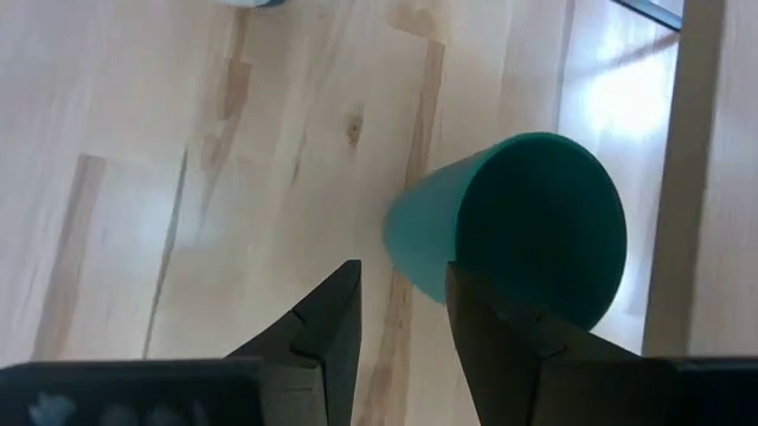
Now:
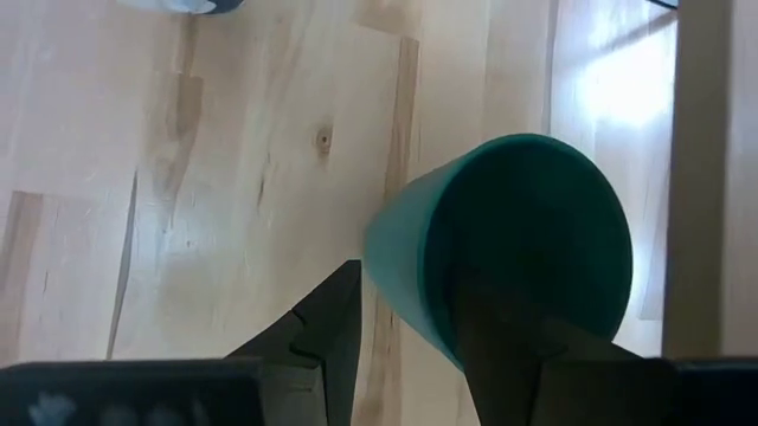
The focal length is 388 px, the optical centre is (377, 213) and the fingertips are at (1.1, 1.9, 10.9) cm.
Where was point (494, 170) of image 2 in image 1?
[513, 164]
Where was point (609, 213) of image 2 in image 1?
[610, 211]
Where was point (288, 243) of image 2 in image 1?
[315, 221]
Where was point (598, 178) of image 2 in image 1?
[604, 177]
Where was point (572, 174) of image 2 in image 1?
[581, 172]
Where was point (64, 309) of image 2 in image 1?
[116, 271]
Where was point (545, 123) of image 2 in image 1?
[554, 128]
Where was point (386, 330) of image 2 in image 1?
[399, 306]
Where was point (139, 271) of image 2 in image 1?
[181, 241]
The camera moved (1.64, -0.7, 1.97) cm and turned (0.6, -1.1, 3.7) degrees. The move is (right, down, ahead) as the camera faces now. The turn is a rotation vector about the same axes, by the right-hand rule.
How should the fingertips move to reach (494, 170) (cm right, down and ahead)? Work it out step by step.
Same point in image 1: (513, 164)
Lens distortion: small
With the camera's turn undone = (513, 164) rotated by (-0.6, 1.1, -3.7) degrees = (518, 159)
Shift in x = 518 - 494 = 24 px
Pixels from centre = 518 - 377 = 141 px
Depth = (focal length · move right - pixels from centre · move ahead) / shift = (388 · 1.64 - 141 · 1.97) / 24 = (636.32 - 277.77) / 24 = 358.55 / 24 = 14.9 cm
Right of the camera = (x - centre x) · depth / focal length = (494 - 377) · 14.9 / 388 = 4.5 cm
Down from the camera = (y - centre y) · depth / focal length = (170 - 213) · 14.9 / 388 = -1.7 cm
Offset = (right, down, depth) - fingertips = (4.5, -1.7, 14.9) - (1.1, 1.9, 10.9) = (3.4, -3.6, 4.0) cm
Would closing now pinch that exact spot? no
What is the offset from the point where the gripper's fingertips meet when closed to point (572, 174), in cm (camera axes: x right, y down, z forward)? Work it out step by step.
Same point in image 1: (581, 172)
Lens distortion: small, but the shift is too small to rely on once the turn is undone
Depth ≈ 12.8 cm
Right of the camera = (x - centre x) · depth / focal length = (572 - 377) · 12.8 / 388 = 6.4 cm
Down from the camera = (y - centre y) · depth / focal length = (174 - 213) · 12.8 / 388 = -1.3 cm
Offset = (right, down, depth) - fingertips = (6.4, -1.3, 12.8) - (1.1, 1.9, 10.9) = (5.3, -3.2, 1.9) cm
Would closing now pinch that exact spot? no
